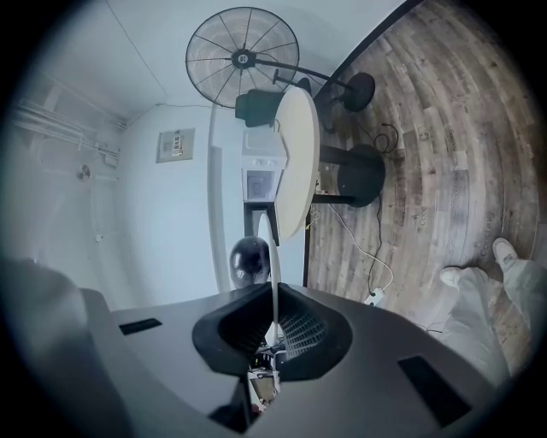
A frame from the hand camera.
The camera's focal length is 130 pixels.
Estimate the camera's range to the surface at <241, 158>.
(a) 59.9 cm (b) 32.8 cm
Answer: (a) 59.9 cm
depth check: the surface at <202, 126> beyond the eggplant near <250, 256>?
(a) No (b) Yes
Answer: (b) Yes
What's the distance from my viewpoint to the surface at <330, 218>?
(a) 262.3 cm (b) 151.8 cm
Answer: (b) 151.8 cm
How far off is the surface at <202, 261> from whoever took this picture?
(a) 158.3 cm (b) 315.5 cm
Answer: (a) 158.3 cm
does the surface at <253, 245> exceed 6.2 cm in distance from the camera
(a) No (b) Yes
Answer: (b) Yes
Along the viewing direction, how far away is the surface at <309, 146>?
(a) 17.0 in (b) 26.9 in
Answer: (a) 17.0 in
